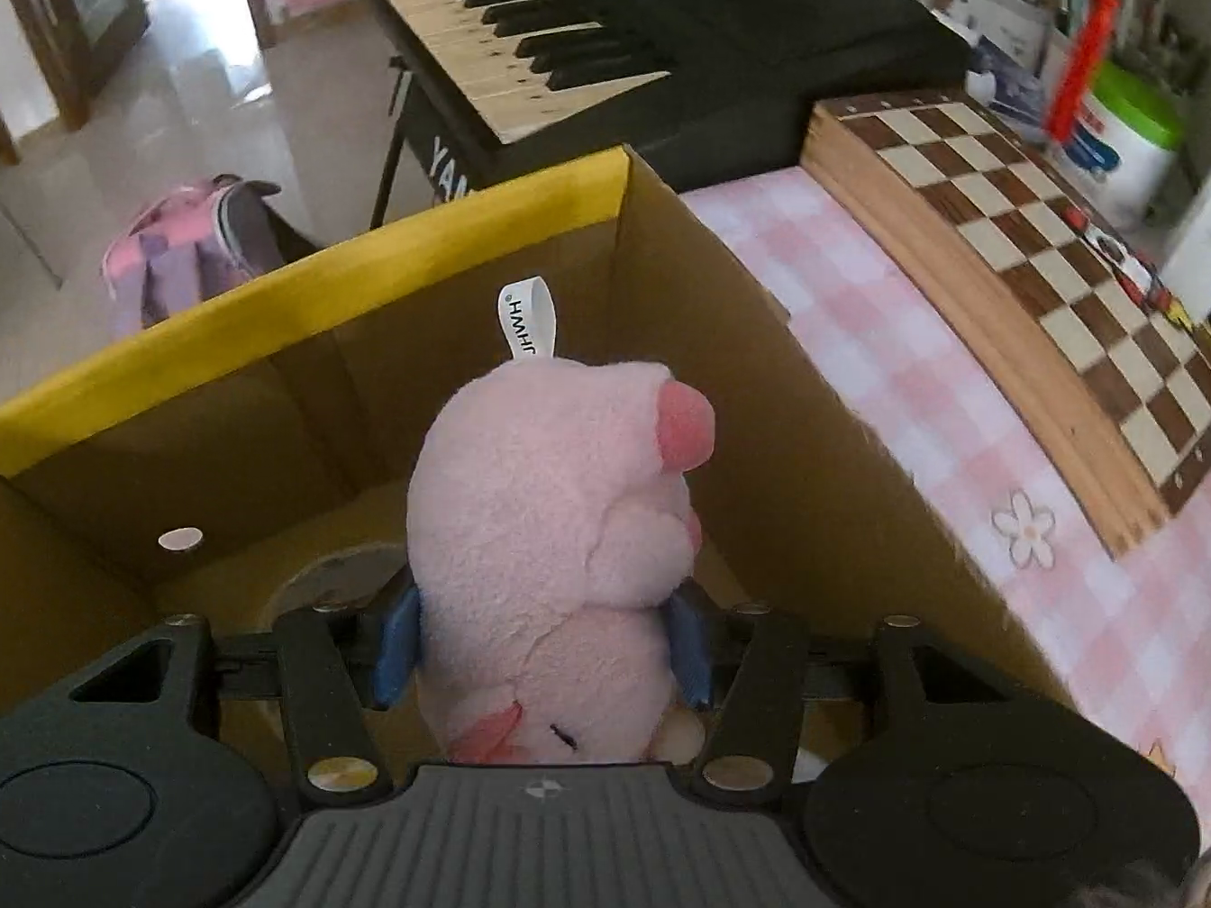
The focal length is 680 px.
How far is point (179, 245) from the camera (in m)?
0.821
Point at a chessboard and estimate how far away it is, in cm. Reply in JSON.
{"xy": [1042, 242], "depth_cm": 27.0}
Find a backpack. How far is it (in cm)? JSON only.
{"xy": [195, 242], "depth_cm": 81.8}
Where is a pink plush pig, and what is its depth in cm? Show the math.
Position in the image: (554, 531)
Opposite edges: (407, 555), (692, 569)
Size in pixels = sqrt((692 - 407)**2 + (569 - 555)**2) = 285 px
True size ~ 5.3 cm
Distance from the camera = focal length * true size / size in pixels = 680 * 5.3 / 285 = 12.6 cm
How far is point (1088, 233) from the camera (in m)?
0.276
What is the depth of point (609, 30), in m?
0.422
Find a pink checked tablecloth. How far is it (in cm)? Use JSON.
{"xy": [907, 379], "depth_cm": 28.1}
